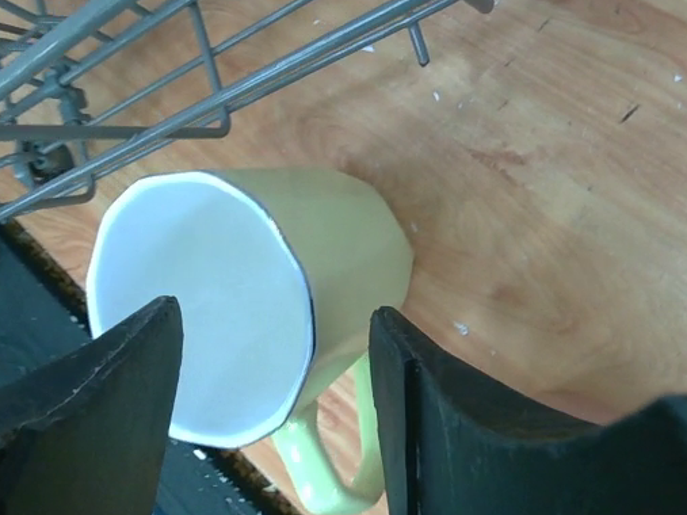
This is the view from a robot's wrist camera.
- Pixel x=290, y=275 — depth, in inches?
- Looks like 5.9 in.
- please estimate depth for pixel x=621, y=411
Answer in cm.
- Maybe 22.8 cm.
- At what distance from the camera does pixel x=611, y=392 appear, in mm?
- Its depth is about 229 mm.
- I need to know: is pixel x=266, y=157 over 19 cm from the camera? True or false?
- True.
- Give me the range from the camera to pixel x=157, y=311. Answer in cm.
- It's roughly 13.0 cm from the lens.
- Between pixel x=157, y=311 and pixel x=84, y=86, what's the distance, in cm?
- About 24.4 cm, straight-line.
